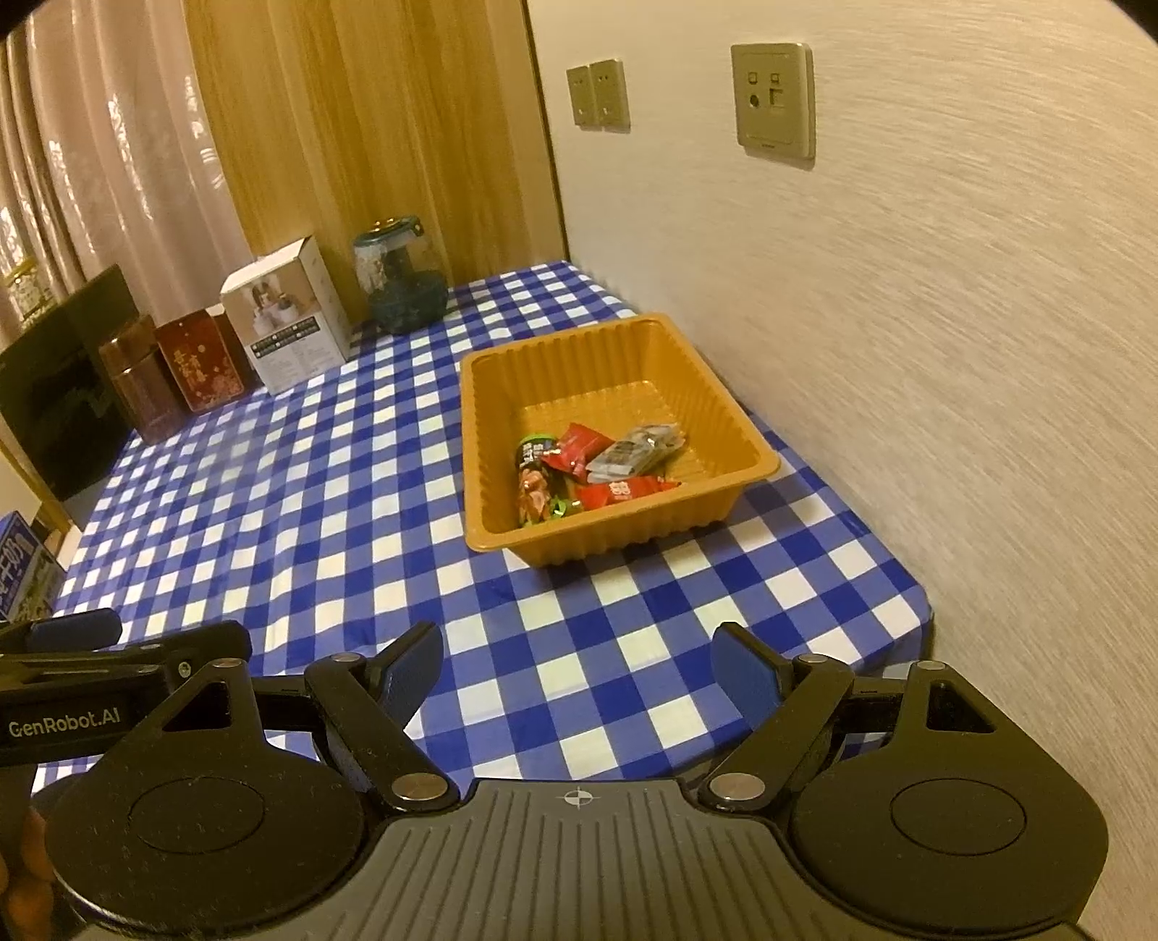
Query: Is the orange basket at (613, 377) narrow enough for fingers limited to a 0.09 metres opening? (yes/no)
Result: No.
Query: So if the packet at (580, 442) were to go to where the orange basket at (613, 377) is, what's that move in the camera's left/right, up/down and forward/back? (in metres) Count right and up and forward as positive.
Result: [0.035, 0.079, 0.101]
